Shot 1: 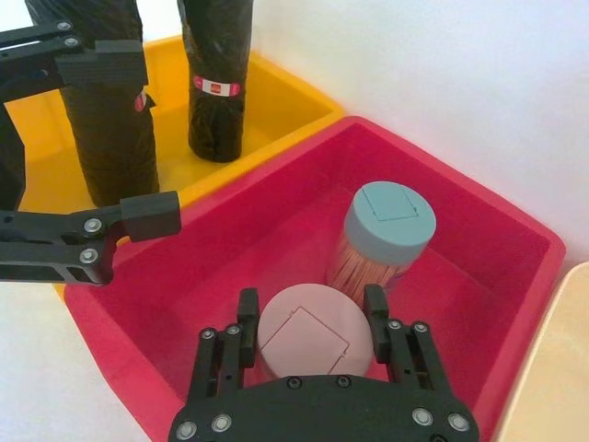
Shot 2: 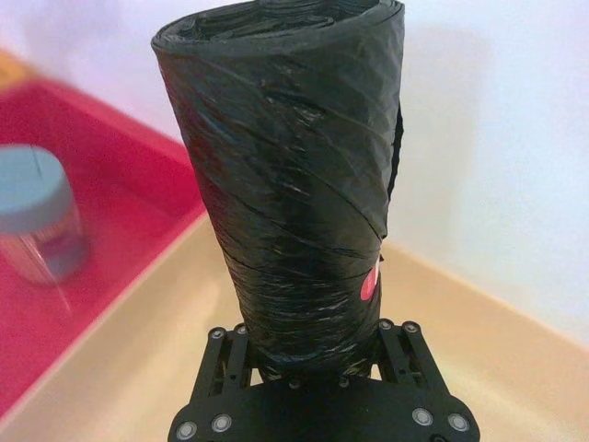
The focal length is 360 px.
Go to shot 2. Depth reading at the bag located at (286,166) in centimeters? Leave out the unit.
7.4
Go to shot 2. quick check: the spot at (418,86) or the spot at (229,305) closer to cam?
spot at (418,86)
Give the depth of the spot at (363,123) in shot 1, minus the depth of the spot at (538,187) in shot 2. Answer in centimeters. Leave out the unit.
11.5
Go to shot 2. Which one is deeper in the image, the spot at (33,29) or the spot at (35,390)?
spot at (33,29)
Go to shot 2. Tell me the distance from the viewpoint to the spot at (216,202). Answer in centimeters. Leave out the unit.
8.7
